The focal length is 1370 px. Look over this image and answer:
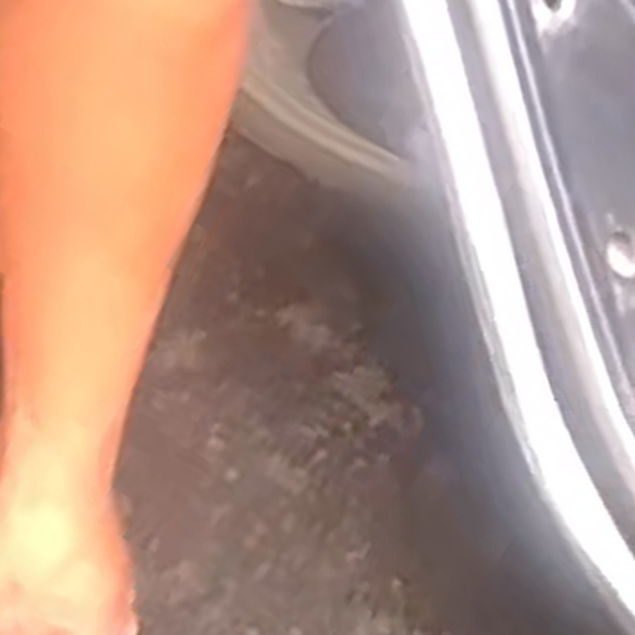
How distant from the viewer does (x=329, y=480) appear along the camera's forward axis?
0.89 meters

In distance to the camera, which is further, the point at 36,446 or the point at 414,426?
the point at 414,426

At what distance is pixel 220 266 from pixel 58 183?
58.5cm

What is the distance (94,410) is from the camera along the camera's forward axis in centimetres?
46.8

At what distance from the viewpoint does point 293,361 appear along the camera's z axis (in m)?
0.94

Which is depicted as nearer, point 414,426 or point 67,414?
point 67,414

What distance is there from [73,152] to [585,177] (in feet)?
0.70

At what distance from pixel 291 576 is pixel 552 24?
438 mm

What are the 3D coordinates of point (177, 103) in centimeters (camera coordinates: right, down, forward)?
(-3.9, -6.0, 37.8)

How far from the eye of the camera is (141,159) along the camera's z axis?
0.39m

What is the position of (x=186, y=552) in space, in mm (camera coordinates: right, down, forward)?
(-80, 143, 842)

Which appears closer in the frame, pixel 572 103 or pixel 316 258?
pixel 572 103

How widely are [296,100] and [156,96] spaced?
52.0 cm

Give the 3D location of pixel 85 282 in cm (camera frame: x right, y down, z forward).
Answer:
(-7.4, -1.1, 43.3)

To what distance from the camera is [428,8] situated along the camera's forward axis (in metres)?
0.55

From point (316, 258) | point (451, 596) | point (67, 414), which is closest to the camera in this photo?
point (67, 414)

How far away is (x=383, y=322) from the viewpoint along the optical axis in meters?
0.96

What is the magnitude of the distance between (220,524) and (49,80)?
51.0cm

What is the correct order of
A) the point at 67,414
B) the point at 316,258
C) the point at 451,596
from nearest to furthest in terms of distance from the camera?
1. the point at 67,414
2. the point at 451,596
3. the point at 316,258

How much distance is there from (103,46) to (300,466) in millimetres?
550

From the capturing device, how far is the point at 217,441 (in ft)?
2.94

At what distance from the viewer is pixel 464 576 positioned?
84.1cm

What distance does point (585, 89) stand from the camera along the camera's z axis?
517 millimetres
